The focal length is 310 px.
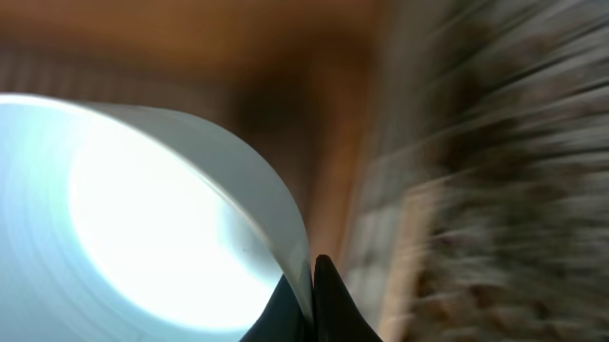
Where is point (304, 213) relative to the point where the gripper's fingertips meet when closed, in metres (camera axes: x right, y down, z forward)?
(0.003, 0.005, 0.183)

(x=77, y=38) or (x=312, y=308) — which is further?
(x=77, y=38)

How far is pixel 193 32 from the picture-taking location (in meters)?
0.28

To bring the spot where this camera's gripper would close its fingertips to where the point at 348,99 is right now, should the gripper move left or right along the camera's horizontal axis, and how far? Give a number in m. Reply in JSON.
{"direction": "right", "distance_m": 0.043}

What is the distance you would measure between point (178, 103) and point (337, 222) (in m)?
0.18

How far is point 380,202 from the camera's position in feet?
0.92

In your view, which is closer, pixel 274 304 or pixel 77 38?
pixel 274 304

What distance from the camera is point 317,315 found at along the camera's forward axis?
6.4 centimetres

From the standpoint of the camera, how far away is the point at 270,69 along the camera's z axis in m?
0.28

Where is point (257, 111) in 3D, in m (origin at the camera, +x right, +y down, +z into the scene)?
(-0.040, -0.052, 0.278)

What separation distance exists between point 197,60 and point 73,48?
109 millimetres

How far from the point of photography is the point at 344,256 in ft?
0.91

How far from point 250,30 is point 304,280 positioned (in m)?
0.26

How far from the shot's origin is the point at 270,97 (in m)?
0.28

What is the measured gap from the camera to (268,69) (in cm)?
28.1

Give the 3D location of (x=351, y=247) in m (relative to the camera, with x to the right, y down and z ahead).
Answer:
(0.045, 0.070, 0.277)

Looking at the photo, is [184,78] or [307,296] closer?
[307,296]

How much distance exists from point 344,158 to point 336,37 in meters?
0.11

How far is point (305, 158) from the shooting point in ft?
0.92

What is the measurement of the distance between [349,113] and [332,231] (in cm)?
10.8

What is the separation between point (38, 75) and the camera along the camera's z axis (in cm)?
27.0

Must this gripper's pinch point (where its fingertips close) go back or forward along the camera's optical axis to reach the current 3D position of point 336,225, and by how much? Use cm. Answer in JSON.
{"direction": "forward", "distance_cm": 18.4}

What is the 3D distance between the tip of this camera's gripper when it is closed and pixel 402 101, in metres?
0.23

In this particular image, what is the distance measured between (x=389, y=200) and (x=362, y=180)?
0.03 m

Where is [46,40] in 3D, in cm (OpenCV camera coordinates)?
(-22.6, -11.4, 27.1)
